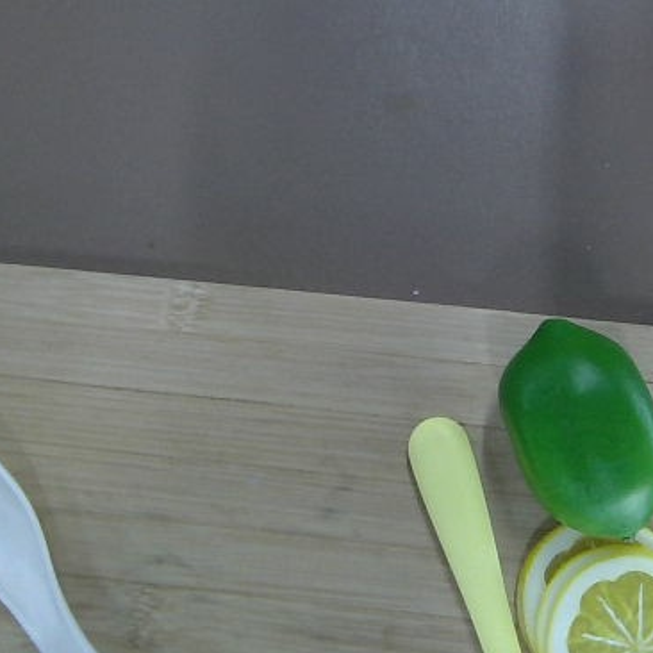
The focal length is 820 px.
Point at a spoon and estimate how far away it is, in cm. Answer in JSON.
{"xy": [443, 464], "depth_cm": 29.1}
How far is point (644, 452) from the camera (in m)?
0.25
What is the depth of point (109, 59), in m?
0.34
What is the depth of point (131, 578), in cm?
29.6
